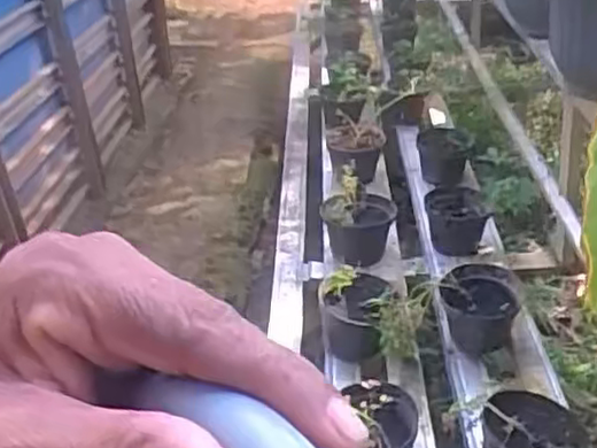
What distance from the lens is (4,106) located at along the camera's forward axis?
2244mm

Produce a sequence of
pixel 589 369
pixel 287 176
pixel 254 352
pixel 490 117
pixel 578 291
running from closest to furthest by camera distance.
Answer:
pixel 254 352 → pixel 589 369 → pixel 578 291 → pixel 287 176 → pixel 490 117

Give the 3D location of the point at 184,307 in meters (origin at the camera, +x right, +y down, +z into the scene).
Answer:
(-0.027, 0.020, 0.185)

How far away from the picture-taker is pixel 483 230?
1787 mm

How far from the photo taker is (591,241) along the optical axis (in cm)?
69.6

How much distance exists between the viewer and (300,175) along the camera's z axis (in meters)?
2.364

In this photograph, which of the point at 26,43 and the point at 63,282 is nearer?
the point at 63,282

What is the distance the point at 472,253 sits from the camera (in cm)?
189.3

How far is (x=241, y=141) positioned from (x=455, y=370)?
5.372 ft

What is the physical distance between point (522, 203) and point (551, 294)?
0.981 feet

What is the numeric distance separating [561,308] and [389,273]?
1.905 ft

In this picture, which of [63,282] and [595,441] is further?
[595,441]

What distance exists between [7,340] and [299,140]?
221.2 cm

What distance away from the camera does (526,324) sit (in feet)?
5.142

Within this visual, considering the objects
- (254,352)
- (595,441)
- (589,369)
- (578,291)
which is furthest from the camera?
(578,291)

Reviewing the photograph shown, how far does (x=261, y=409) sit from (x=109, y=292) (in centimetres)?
4.6

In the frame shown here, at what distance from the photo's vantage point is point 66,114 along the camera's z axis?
2662 millimetres

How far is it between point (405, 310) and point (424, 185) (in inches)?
28.92

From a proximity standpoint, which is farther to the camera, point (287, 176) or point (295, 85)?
point (295, 85)

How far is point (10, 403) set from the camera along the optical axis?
18.7 centimetres

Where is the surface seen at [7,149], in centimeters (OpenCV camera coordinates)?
(-83.3, -21.5, 230.0)

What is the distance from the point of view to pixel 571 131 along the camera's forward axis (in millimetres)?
1507

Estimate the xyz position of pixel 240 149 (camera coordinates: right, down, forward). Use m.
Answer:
(-0.217, -0.282, 2.950)
